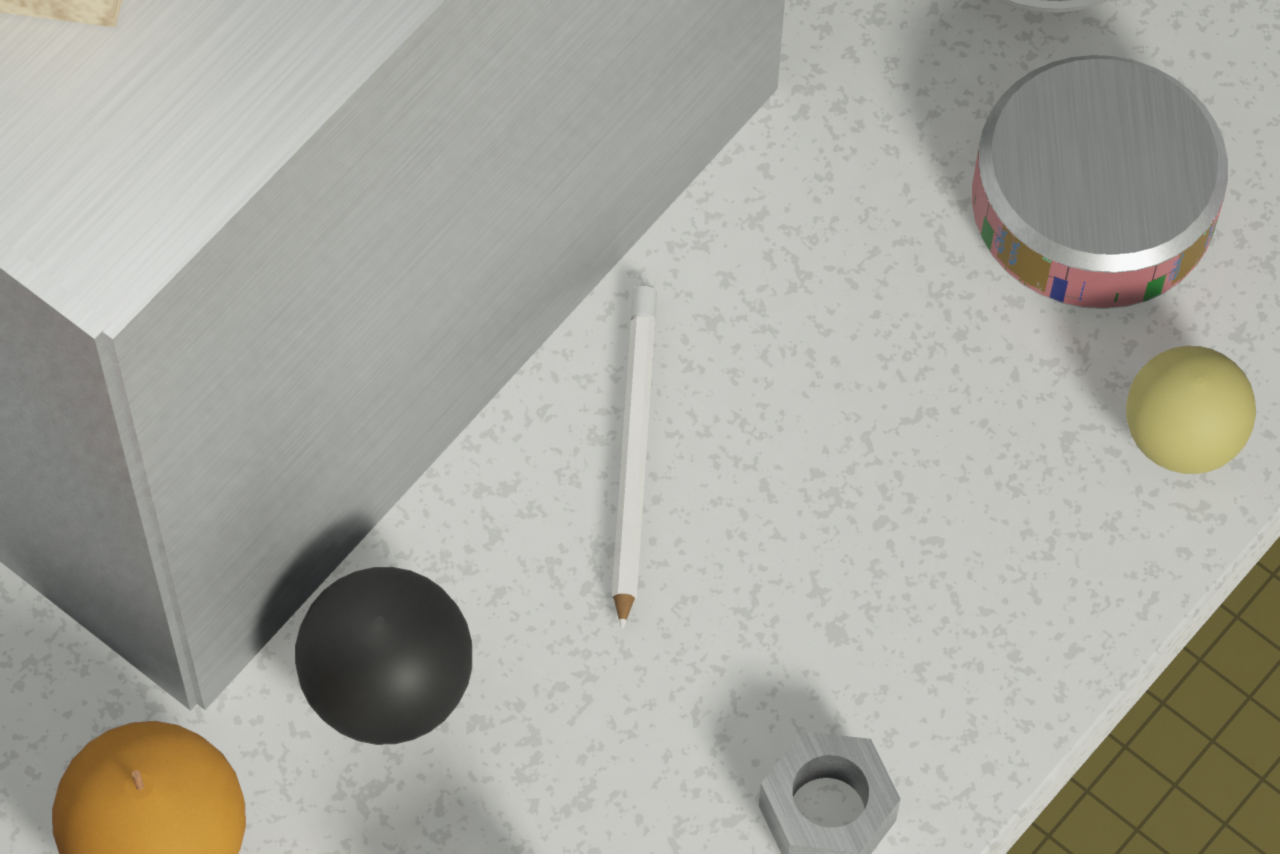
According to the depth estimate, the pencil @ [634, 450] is 4 feet from the camera.
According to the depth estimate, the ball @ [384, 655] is 4 feet from the camera.
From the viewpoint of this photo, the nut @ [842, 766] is 4 feet away.
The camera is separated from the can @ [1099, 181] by 4 feet.
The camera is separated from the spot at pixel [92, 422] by 3 feet.
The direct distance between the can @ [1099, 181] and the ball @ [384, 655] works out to 1 foot.
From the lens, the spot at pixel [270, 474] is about 4 feet away.
